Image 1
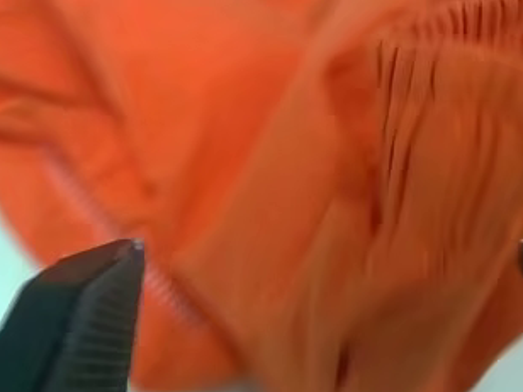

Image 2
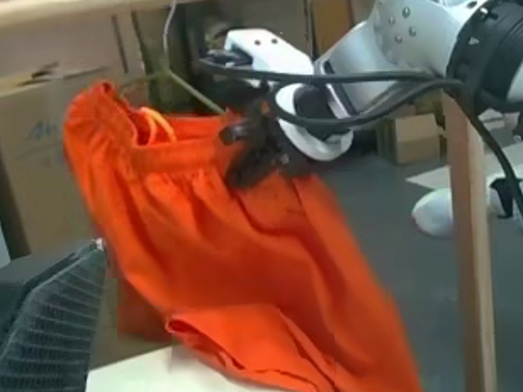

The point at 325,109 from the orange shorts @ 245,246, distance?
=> Around 12.1 centimetres
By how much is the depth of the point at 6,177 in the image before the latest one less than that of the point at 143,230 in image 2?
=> 30.2 centimetres
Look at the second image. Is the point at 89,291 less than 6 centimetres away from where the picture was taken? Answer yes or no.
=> No
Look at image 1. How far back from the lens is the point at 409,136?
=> Around 9.5 centimetres
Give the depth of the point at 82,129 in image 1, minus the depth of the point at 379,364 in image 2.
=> -30.3 centimetres
